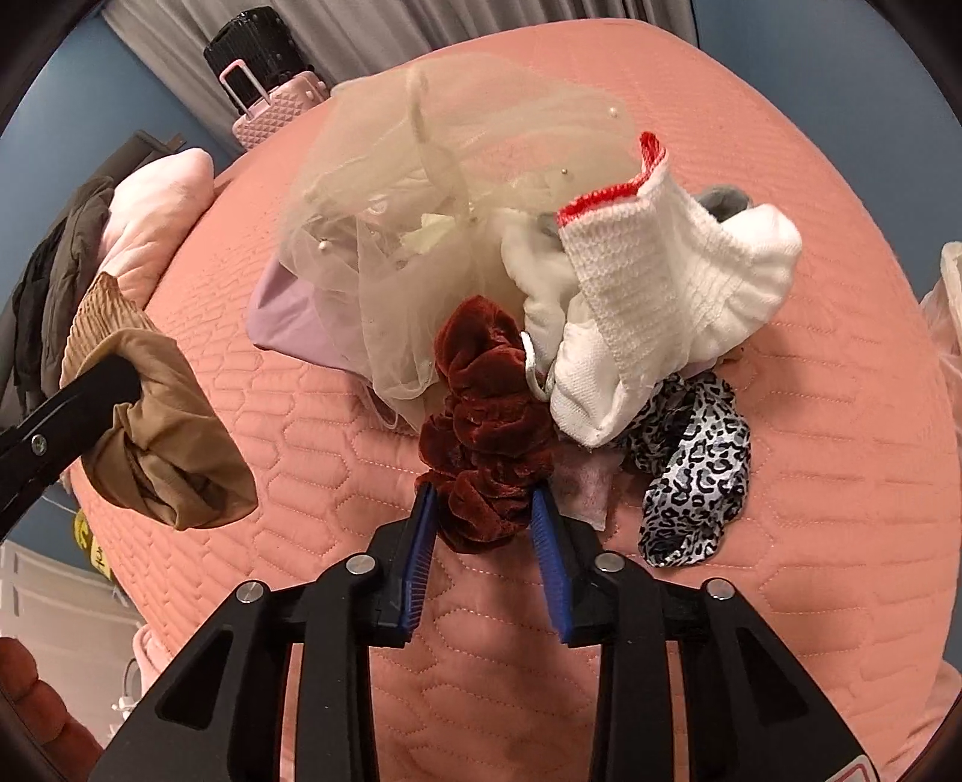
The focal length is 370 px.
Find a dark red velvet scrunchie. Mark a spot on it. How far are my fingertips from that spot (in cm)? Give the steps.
Where the fingertips would meet: pixel (481, 506), depth ≈ 12.9 cm
Dark red velvet scrunchie: pixel (486, 449), depth ≈ 10.6 cm
Forward = object depth − fingertip depth = 10.6 − 12.9 = -2.3 cm
Right of the fingertips ≈ 0.1 cm
Down from the fingertips ≈ -2.3 cm
Straight-line distance = √(forward² + right² + down²) = √((-2.3)² + 0.1² + (-2.3)²) = 3.3 cm
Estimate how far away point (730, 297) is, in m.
0.086
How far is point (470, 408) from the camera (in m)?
0.106
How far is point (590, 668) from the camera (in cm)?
10.9
